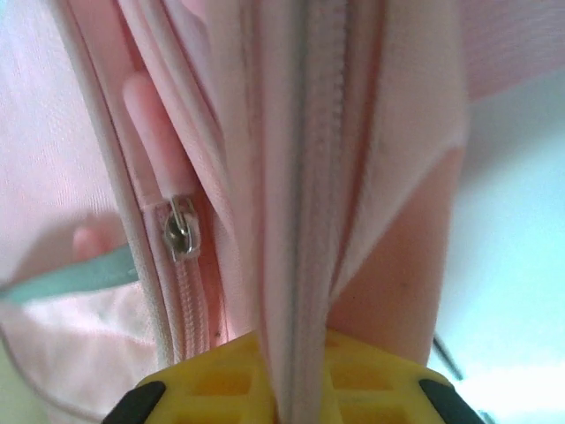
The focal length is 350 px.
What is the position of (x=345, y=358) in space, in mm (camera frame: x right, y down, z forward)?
(13, 29, 72)

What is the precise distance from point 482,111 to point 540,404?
0.100m

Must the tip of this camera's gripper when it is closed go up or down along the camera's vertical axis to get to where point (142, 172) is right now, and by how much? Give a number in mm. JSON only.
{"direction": "up", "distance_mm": 49}

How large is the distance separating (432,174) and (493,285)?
0.047 meters

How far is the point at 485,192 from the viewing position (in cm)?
10.5

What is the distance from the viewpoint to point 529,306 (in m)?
0.109

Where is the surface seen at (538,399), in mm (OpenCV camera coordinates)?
(86, 62, 117)

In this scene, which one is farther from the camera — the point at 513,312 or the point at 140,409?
the point at 513,312

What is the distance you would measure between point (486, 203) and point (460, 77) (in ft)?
0.128

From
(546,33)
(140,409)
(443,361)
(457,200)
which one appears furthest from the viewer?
(443,361)

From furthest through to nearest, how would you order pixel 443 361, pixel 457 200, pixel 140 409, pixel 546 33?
pixel 443 361, pixel 457 200, pixel 546 33, pixel 140 409

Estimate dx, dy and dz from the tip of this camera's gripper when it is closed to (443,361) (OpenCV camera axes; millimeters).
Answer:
(60, 22, 41)

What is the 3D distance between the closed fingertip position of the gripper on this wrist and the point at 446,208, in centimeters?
6.1

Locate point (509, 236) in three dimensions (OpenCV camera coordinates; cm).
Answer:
(7.0, 0.6, 10.6)

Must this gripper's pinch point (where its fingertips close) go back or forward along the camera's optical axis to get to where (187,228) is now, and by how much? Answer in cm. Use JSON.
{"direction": "forward", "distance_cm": 2.7}

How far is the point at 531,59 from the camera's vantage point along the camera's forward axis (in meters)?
0.089

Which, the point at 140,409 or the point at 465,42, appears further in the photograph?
the point at 465,42

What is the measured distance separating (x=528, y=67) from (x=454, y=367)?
4.15 inches

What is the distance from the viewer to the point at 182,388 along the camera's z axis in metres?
0.062

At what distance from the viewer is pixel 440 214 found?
103mm

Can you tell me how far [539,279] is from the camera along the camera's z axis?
0.105m

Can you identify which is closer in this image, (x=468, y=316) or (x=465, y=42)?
(x=465, y=42)

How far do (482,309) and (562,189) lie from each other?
0.047 meters

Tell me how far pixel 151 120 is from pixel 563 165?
0.123 metres

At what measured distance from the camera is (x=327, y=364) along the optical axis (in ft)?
0.228

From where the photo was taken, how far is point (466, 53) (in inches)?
3.57

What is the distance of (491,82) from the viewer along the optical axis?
0.093 metres
